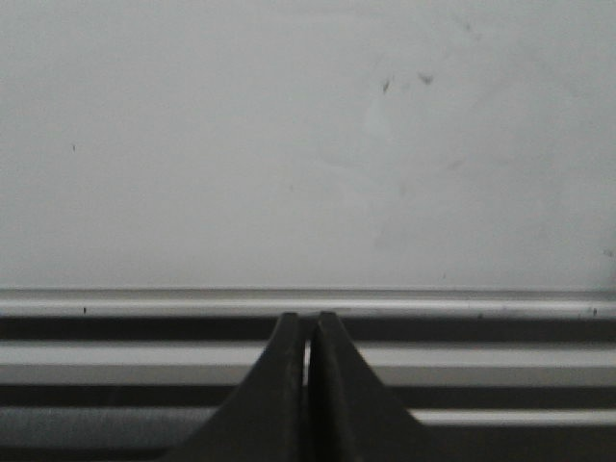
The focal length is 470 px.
How much is the distance from point [428, 235] to point [8, 18], in centimetres?
21.7 centimeters
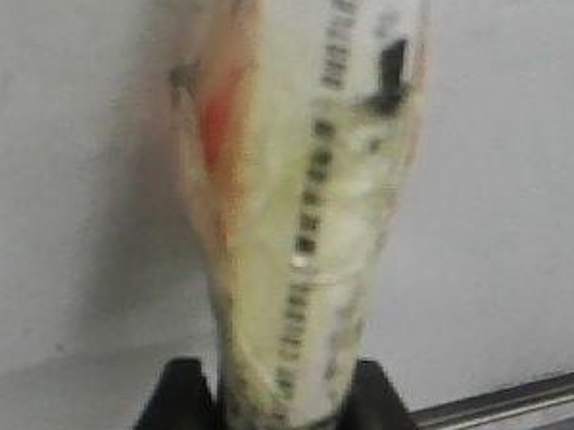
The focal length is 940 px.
How much is the distance from point [215, 359] to point [215, 194], in centimetres?
5.5 centimeters
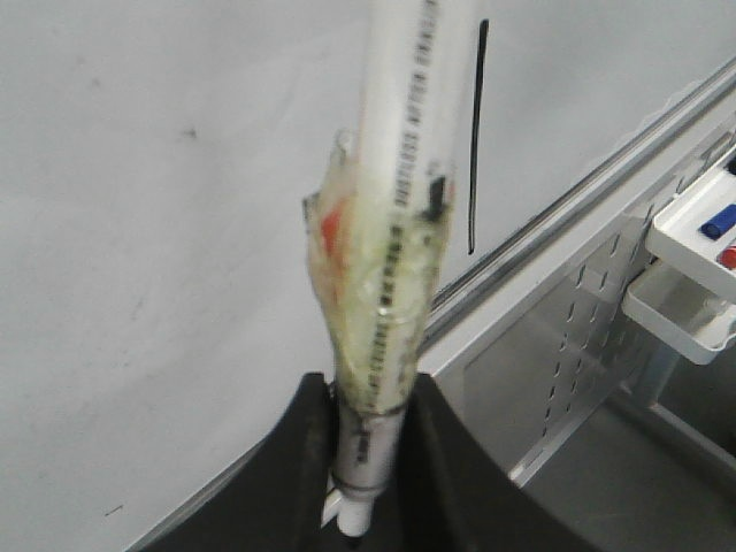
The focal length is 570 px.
How much is the distance from point [75, 437] to point [61, 50], in centimetres?
10.3 centimeters
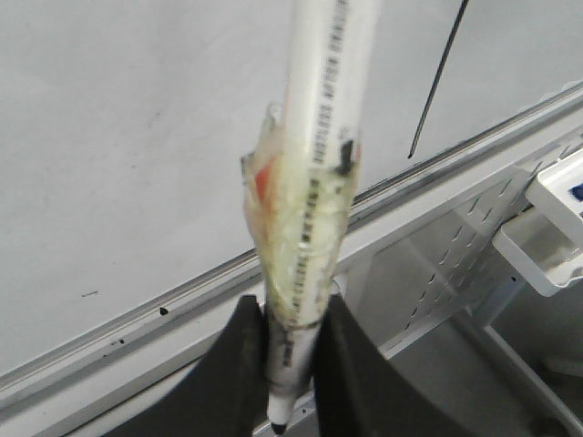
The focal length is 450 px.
How much is the distance from point [417, 55] to point [262, 153], in centimetres?
11.8 centimeters
